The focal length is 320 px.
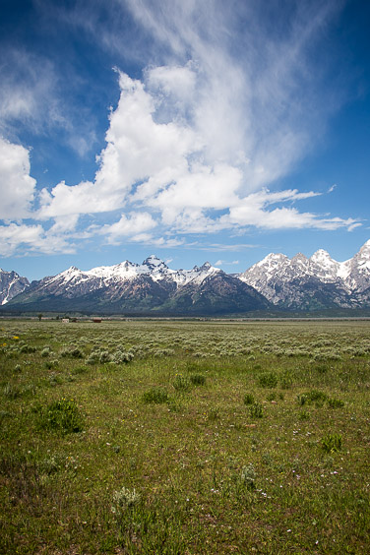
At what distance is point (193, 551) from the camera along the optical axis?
20.2 feet

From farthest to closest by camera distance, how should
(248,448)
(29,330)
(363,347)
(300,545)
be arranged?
(29,330)
(363,347)
(248,448)
(300,545)

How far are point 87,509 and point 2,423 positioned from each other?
5.80 meters

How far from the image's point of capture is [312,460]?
9126 mm

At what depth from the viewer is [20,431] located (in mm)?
11209

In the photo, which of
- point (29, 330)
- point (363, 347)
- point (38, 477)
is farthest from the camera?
point (29, 330)

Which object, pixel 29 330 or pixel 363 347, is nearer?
pixel 363 347

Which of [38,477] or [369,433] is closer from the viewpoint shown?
[38,477]

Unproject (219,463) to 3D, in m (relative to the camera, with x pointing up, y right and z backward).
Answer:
(-5.23, 1.03, -9.22)

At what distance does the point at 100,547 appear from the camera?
6.35m

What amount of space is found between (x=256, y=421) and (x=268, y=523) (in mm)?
5269

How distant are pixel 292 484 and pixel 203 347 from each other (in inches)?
1021

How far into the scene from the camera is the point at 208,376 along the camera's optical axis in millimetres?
19314

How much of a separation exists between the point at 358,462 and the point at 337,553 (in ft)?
12.0

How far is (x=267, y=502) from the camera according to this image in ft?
24.6

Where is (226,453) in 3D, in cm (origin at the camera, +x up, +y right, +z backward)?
(-527, 131, -981)

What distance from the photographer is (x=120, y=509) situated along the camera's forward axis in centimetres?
731

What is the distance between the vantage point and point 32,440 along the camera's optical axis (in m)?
10.7

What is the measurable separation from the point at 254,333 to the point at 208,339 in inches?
834

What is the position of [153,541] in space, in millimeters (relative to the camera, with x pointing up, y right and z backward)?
(-4907, -550, -6335)

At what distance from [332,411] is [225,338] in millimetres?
37123

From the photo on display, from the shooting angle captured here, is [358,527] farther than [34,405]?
No

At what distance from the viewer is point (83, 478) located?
865 cm
